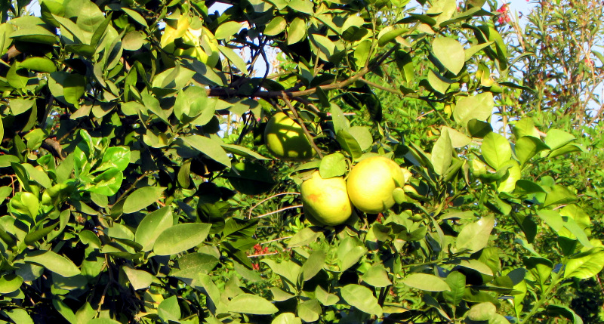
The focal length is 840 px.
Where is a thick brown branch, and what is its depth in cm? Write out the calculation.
Location: (306, 91)
Opposite edges: (209, 96), (396, 47)
Apparent size = √((396 − 209)² + (96 − 47)²) = 193 px
Actual size ≈ 34.4 cm
Depth = focal length × actual size ÷ apparent size = 840 × 34.4 ÷ 193 = 149.7 cm
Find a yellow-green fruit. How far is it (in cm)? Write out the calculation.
Location: (374, 183)
Opposite edges: (357, 208), (392, 160)
Apparent size = √((392 − 357)² + (208 − 160)²) = 59 px
Actual size ≈ 9.6 cm
Depth = focal length × actual size ÷ apparent size = 840 × 9.6 ÷ 59 = 136.7 cm
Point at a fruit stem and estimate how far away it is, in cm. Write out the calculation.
Location: (302, 124)
Opposite edges: (281, 92), (322, 158)
Apparent size = √((322 − 281)² + (158 − 92)²) = 78 px
Actual size ≈ 13.5 cm
Depth = focal length × actual size ÷ apparent size = 840 × 13.5 ÷ 78 = 145.4 cm
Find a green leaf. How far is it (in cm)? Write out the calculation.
Location: (180, 238)
Opposite edges: (153, 248), (211, 226)
Apparent size = √((211 − 153)² + (248 − 226)²) = 62 px
Actual size ≈ 9.3 cm
Depth = focal length × actual size ÷ apparent size = 840 × 9.3 ÷ 62 = 126.0 cm
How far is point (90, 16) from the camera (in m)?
1.307
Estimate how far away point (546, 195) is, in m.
1.254
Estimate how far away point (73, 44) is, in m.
1.301
